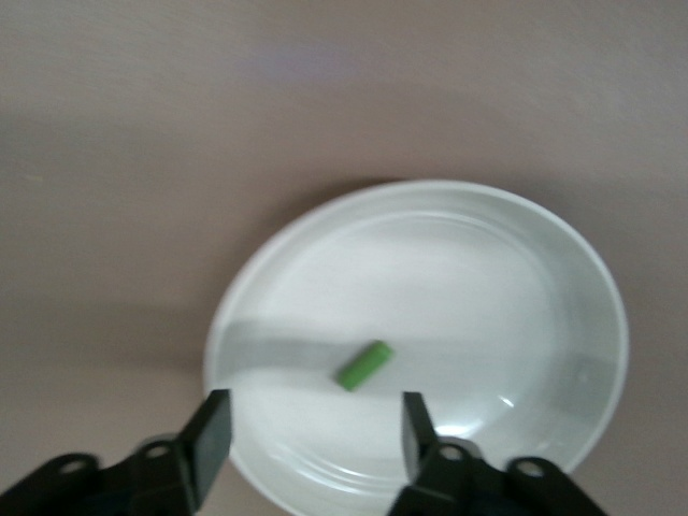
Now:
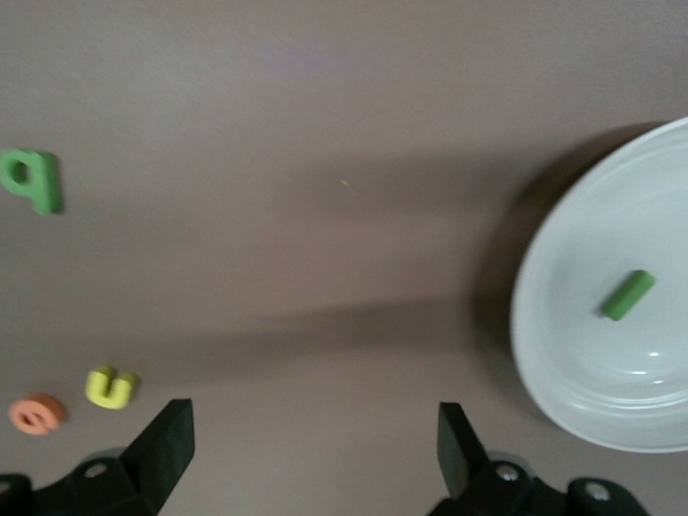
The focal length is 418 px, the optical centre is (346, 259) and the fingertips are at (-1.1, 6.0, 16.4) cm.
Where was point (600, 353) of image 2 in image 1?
[331, 423]
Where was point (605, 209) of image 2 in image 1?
[342, 265]
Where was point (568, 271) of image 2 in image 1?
[303, 327]
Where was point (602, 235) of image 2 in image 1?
[338, 295]
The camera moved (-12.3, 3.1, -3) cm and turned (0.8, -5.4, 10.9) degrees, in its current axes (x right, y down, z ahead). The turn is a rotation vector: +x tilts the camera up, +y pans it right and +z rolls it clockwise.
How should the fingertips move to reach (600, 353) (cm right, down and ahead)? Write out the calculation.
Match in image 1: (331, 423)
Lens distortion: small
Without the rotation = (331, 423) rotated by (-0.8, 5.4, -10.9) degrees = (402, 427)
Disparity in x = 402 - 600 = -198 px
Pixels from centre = 402 - 346 = 56 px
Depth = (focal length * move right - pixels from centre * move ahead) / disparity = (418 * (-12.3) - 56 * (-3)) / (-198) = (-5141.4 - (-168)) / (-198) = -4973.4 / (-198) = 25.1 cm
Right of the camera: about 15.4 cm
Down from the camera: about 5.7 cm
From the fingertips = (right, down, depth) - fingertips = (15.4, 5.7, 25.1) - (-1.1, 6.0, 16.4) = (16.5, -0.3, 8.7) cm
Between the fingers? no
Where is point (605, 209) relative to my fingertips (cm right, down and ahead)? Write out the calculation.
Match in image 1: (342, 265)
Lens distortion: small
Without the rotation = (342, 265) rotated by (-0.8, 5.4, -10.9) degrees = (383, 268)
Disparity in x = 383 - 605 = -222 px
Pixels from centre = 383 - 346 = 37 px
Depth = (focal length * move right - pixels from centre * move ahead) / disparity = (418 * (-12.3) - 37 * (-3)) / (-222) = (-5141.4 - (-111)) / (-222) = -5030.4 / (-222) = 22.7 cm
Right of the camera: about 14.3 cm
Down from the camera: about -2.8 cm
From the fingertips = (right, down, depth) - fingertips = (14.3, -2.8, 22.7) - (-1.1, 6.0, 16.4) = (15.4, -8.8, 6.3) cm
Between the fingers? no
